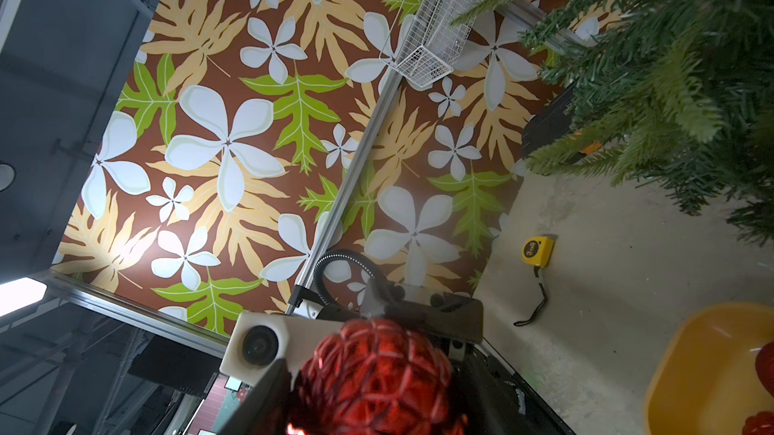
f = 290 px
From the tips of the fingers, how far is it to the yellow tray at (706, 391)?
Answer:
about 41.6 centimeters
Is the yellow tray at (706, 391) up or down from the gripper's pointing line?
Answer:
down
